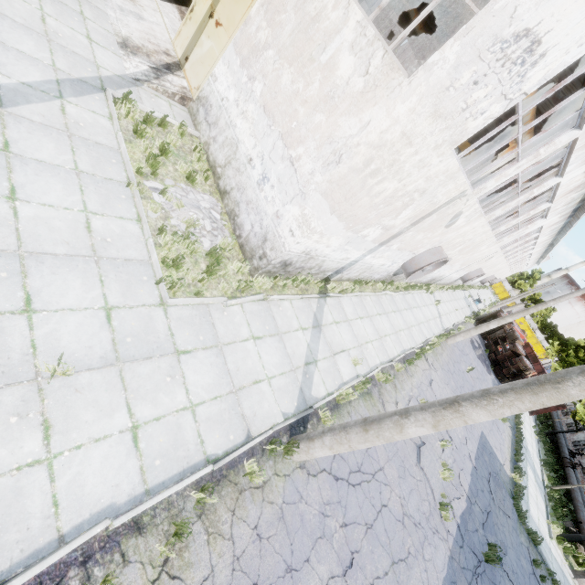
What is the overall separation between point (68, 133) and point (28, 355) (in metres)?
4.74

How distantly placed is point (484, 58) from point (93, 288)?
750 cm

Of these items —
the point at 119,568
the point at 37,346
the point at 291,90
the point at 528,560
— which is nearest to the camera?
the point at 119,568

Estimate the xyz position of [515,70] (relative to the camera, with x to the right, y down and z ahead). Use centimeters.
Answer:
(344, -342, 452)

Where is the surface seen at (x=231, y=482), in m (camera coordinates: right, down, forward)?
(-1.06, 3.31, 5.11)

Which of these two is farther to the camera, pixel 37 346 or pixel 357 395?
pixel 357 395

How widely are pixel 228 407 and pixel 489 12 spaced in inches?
321

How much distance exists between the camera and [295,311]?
8867mm

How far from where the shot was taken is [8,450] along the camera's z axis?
3.43m

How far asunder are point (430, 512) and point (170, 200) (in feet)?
38.5

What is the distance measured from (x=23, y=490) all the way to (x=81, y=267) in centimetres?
320

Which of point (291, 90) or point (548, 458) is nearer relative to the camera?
point (291, 90)

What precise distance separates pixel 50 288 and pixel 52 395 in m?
1.63

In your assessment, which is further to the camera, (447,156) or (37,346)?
(447,156)

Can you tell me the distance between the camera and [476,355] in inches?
968

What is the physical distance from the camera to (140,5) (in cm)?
1032

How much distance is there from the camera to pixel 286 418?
21.9 feet

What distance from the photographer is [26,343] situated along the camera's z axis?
4004 millimetres

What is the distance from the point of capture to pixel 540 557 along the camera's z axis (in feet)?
45.1

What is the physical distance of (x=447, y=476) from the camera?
427 inches

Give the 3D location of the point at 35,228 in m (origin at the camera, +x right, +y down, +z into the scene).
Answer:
(-4.18, -1.05, 4.75)

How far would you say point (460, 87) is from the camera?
496 centimetres

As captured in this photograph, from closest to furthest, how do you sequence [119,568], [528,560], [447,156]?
[119,568] → [447,156] → [528,560]
